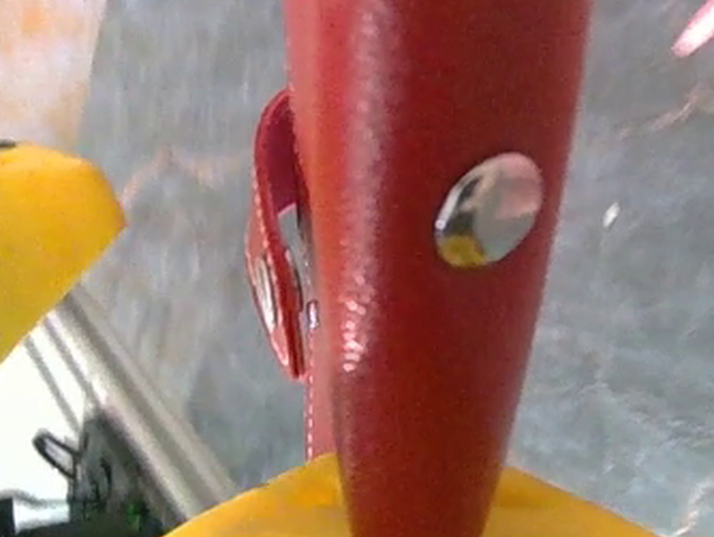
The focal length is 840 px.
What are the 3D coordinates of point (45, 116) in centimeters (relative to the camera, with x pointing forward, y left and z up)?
(64.8, 23.6, 11.7)

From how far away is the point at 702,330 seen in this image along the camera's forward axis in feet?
0.744

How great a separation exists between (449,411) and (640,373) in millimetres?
203

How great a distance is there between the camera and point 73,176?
0.578 ft

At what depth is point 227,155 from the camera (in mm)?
431

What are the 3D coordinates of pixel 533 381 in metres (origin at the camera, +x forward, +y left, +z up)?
(0.273, -0.058, -0.037)

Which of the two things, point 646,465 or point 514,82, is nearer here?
point 514,82

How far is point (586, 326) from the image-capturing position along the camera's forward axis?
25.7 cm

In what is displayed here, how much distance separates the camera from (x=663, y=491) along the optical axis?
236 mm

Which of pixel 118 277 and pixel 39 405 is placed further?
pixel 39 405

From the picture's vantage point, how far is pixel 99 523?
1.454 ft

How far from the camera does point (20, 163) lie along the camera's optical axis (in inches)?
7.07

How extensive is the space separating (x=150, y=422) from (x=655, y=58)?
1.144ft

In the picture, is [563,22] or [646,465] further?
[646,465]

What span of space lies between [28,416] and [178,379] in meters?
0.230

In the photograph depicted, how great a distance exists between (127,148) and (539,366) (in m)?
0.341

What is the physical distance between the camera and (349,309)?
54 millimetres

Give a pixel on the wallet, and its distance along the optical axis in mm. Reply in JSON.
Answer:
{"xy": [447, 215], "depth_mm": 49}
